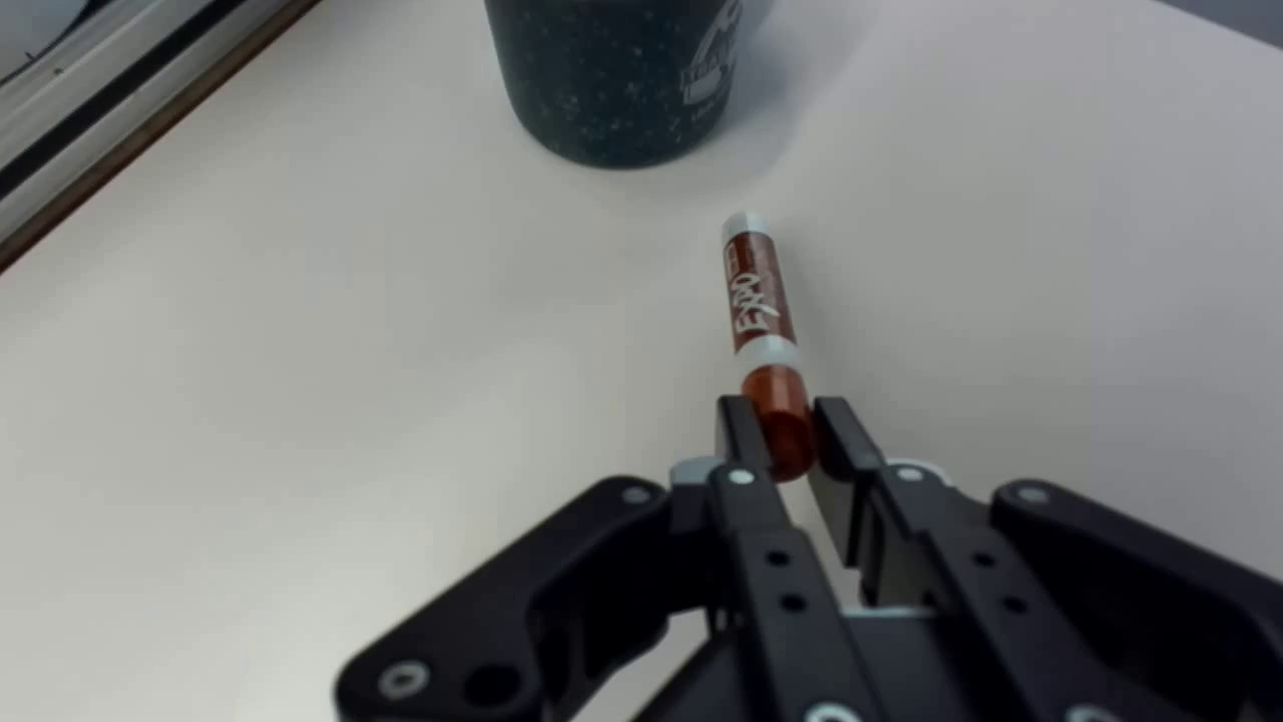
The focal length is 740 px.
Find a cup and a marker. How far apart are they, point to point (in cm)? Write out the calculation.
Cup: pixel (616, 66), depth ≈ 24.8 cm
Marker: pixel (768, 357), depth ≈ 17.6 cm
Offset in the image plane ≈ 10.6 cm
Depth offset = 24.8 - 17.6 = 7.2 cm
Distance = √(offset in the image plane² + depth offset²) = √(10.6² + 7.2²) = 12.8 cm
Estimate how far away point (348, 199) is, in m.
0.29
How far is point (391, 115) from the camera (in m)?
0.31
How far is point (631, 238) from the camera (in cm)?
28.4
